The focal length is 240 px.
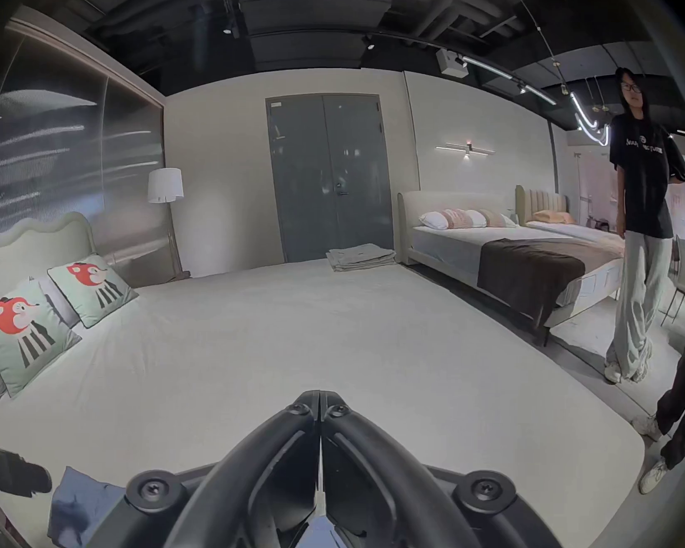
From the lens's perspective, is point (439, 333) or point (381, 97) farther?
point (381, 97)

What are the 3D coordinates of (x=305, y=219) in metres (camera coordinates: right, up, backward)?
(-0.444, 0.668, -2.823)

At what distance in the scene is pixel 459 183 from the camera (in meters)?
3.07

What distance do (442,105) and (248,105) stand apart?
8.718ft

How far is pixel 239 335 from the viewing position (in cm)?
55.8

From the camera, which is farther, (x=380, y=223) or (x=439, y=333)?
(x=380, y=223)

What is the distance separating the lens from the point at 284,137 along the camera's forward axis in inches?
99.31

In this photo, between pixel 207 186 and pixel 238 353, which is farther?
pixel 207 186

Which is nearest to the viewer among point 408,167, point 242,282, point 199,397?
point 199,397

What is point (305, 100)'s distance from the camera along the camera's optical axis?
96.24 inches

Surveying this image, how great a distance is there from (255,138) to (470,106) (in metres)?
3.21

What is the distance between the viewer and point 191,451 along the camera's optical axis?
22.2 cm

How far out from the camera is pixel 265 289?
35.88 inches

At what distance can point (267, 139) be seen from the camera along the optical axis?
2.48 meters

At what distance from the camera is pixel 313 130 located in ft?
8.43

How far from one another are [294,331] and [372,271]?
1.790 ft

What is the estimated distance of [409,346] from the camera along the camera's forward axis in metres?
0.47

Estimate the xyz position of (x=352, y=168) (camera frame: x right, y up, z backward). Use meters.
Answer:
(0.134, 1.307, -2.780)

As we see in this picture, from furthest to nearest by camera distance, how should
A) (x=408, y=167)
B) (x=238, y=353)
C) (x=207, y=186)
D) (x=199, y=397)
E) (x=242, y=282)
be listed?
(x=408, y=167) → (x=207, y=186) → (x=242, y=282) → (x=238, y=353) → (x=199, y=397)

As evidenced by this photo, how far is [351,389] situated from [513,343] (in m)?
0.37

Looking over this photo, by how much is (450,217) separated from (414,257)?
2.167 feet

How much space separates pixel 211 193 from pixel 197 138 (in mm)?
774

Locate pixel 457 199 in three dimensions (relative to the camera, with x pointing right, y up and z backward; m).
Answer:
(1.575, 1.032, -2.913)
